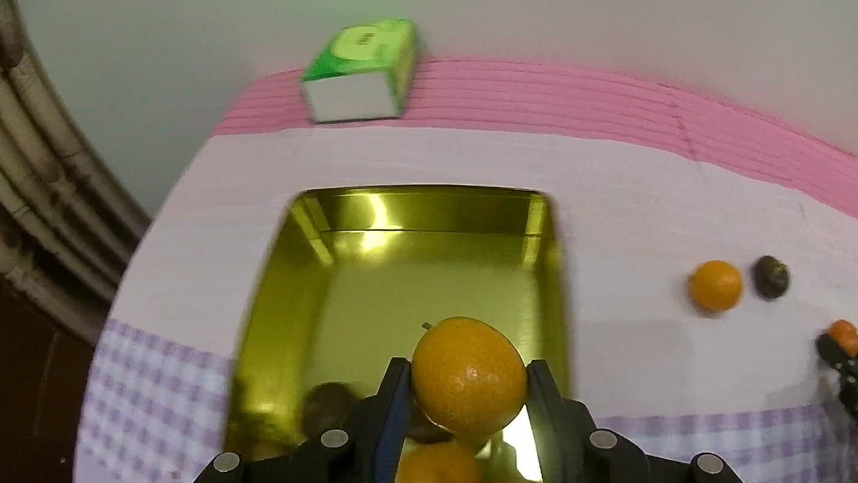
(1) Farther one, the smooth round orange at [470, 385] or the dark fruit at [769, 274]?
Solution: I'd go with the dark fruit.
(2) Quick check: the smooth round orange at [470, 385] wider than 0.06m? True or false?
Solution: false
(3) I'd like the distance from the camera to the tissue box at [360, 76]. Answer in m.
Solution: Maybe 0.296m.
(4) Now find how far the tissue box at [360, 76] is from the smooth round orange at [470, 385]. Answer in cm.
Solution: They're about 30.5cm apart.
